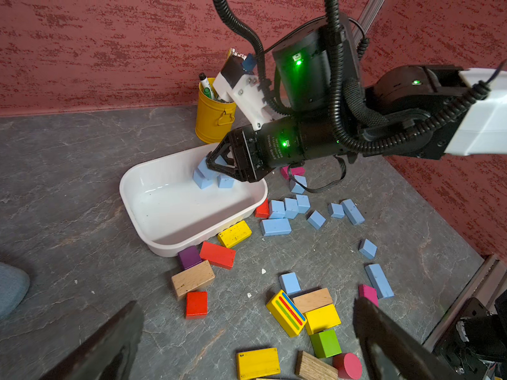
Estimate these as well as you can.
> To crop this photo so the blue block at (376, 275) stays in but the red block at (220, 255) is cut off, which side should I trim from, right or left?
Left.
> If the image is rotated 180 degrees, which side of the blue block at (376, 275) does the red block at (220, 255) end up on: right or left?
Right.
